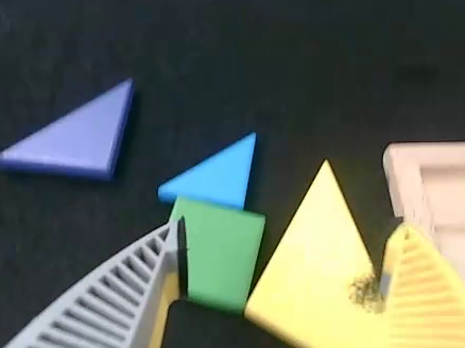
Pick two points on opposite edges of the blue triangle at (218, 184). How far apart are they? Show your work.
Actual span ≈ 2.3 cm
Opposite edges: (204, 159), (231, 207)
Span in pixels = √((231 - 204)² + (207 - 159)²) = 55 px
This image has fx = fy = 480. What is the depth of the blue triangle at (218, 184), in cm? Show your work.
Depth = focal length × actual span / span in pixels = 480 × 2.3 / 55 = 20.1 cm
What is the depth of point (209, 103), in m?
0.215
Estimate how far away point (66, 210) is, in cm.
19.0
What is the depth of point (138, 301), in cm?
9.8
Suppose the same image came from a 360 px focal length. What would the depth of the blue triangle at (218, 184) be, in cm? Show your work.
Depth = focal length × actual span / span in pixels = 360 × 2.3 / 55 = 15.1 cm
